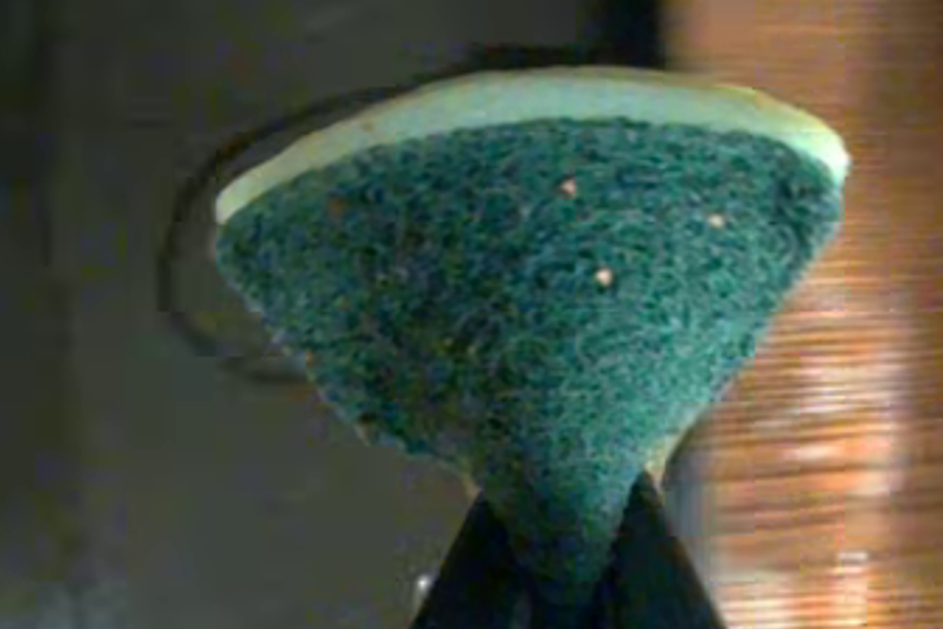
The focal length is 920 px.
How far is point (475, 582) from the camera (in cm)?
6.8
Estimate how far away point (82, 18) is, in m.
0.174
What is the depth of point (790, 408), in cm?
19.5
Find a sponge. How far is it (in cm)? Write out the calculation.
Location: (523, 248)
Opposite edges: (330, 128), (723, 388)
Size in pixels = sqrt((723 - 330)^2 + (388 - 128)^2) = 471 px
Real size: about 4.3 cm
Depth = focal length * real size / size in pixels = 920 * 4.3 / 471 = 8.4 cm
